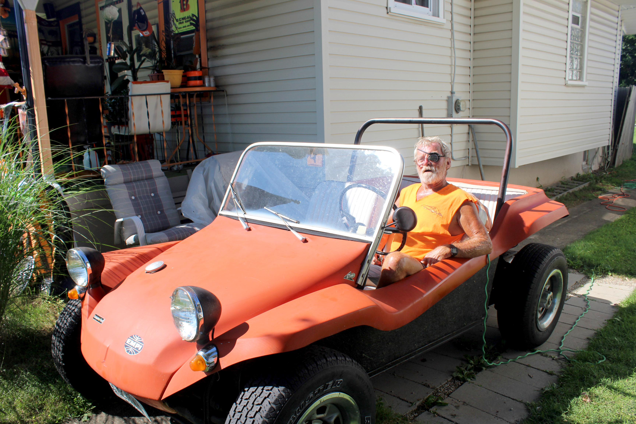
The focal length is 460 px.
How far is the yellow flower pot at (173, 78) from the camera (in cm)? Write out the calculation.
Opposite edges: (162, 70), (183, 70)
Real size ≈ 29.2 cm
Size in pixels = 183 − 162 = 21 px
Distance from the camera = focal length × real size / size in pixels = 460 × 29.2 / 21 = 639.6 cm
